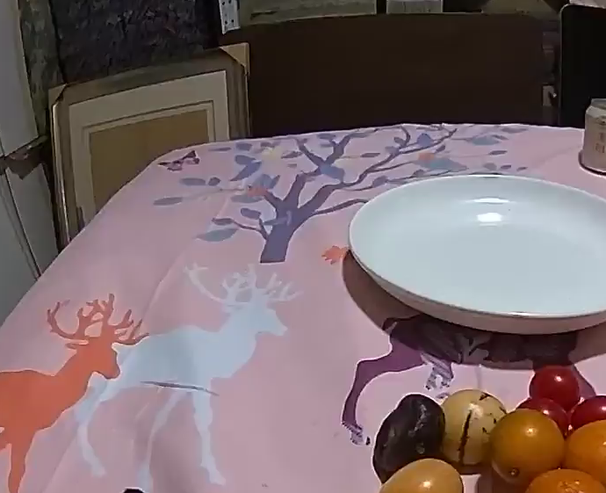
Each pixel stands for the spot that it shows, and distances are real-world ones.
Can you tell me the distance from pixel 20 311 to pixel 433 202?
0.406m

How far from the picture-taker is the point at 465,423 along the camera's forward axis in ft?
0.825

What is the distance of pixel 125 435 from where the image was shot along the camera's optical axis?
1.011ft

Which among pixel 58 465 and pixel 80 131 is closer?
pixel 58 465

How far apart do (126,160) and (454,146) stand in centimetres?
114.0

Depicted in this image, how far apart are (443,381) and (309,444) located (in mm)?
94

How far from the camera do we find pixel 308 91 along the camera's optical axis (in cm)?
150.7

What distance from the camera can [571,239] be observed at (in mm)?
450

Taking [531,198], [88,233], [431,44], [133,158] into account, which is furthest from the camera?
[133,158]

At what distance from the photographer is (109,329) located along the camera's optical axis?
0.411 metres

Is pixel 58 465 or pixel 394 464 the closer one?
pixel 394 464

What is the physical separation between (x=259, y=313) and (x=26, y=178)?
1.467 metres

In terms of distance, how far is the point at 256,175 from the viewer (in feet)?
2.244

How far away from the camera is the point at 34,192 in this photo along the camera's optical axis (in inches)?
63.45

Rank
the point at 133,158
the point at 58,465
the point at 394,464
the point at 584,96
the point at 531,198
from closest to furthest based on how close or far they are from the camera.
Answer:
the point at 394,464 → the point at 58,465 → the point at 531,198 → the point at 584,96 → the point at 133,158

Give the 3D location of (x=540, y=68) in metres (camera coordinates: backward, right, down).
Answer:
(-1.380, 0.648, -0.535)

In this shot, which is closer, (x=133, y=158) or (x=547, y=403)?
(x=547, y=403)

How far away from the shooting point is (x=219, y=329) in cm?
39.1

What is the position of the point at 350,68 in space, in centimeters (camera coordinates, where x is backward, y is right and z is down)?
(-147.3, 12.2, -50.6)

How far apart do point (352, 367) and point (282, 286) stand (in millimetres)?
126

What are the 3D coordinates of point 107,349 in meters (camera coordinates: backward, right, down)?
(-0.390, -0.151, 0.073)

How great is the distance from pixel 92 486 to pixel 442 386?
0.220 m

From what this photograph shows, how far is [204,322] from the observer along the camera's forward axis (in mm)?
398
